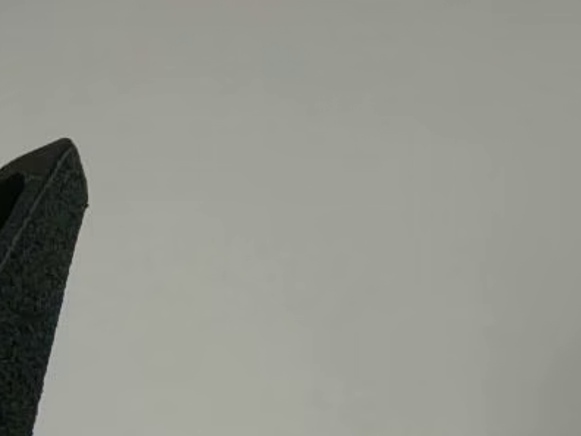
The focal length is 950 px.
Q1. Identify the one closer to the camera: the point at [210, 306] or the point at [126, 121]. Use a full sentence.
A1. Of the point at [210, 306] and the point at [126, 121], nearest the camera position is the point at [210, 306].

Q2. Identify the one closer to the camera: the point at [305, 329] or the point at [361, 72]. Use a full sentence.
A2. Of the point at [305, 329] and the point at [361, 72], nearest the camera position is the point at [305, 329].

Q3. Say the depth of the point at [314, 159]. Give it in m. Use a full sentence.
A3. Seen from the camera, the point at [314, 159] lies at a depth of 0.326m.

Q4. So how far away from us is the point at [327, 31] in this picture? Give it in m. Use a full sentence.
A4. Relative to the camera, the point at [327, 31] sits at a depth of 0.375m.

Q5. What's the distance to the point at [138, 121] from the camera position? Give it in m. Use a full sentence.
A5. The point at [138, 121] appears at a camera distance of 0.368m.

